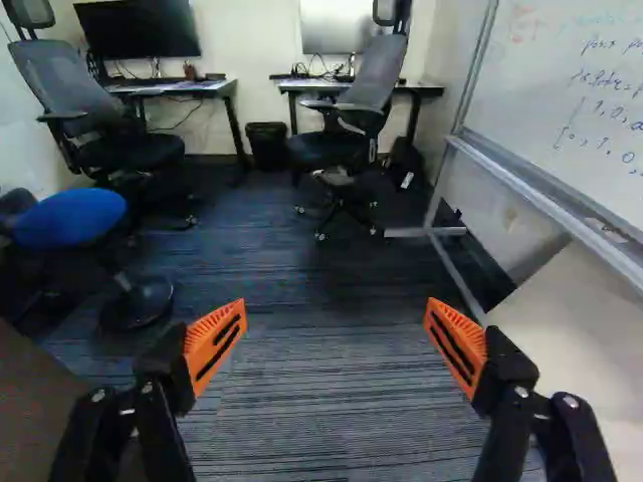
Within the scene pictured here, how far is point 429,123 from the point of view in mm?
2047

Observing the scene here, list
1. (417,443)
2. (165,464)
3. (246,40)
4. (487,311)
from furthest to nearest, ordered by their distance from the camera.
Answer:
(246,40) > (487,311) > (417,443) > (165,464)

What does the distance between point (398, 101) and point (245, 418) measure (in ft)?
8.459

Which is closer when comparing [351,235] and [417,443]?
[417,443]

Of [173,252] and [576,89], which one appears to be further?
[173,252]

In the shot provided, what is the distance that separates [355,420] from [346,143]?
134.6 cm

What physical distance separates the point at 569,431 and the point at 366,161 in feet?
4.538

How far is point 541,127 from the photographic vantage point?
708 mm

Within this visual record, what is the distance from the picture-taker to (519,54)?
2.520 ft

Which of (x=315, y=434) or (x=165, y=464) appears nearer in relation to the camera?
(x=165, y=464)

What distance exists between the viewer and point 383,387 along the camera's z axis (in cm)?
91.5

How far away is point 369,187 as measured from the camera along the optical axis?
216.4 centimetres

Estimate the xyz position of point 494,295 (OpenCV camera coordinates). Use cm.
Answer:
(84.5, 23.8, 122.8)

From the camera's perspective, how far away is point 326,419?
836mm

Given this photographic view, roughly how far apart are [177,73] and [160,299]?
201.0 centimetres

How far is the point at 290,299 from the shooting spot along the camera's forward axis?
1218 mm

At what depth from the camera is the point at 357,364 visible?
0.980 metres

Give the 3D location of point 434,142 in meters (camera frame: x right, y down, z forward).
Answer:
(0.865, -0.896, 1.995)

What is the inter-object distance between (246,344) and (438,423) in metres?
0.794

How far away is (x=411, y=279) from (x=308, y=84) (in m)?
1.536

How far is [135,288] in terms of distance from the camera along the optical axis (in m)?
1.102

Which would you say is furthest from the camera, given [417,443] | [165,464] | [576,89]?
[417,443]

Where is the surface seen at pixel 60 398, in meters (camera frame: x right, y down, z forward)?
(-0.558, 0.308, 0.472)
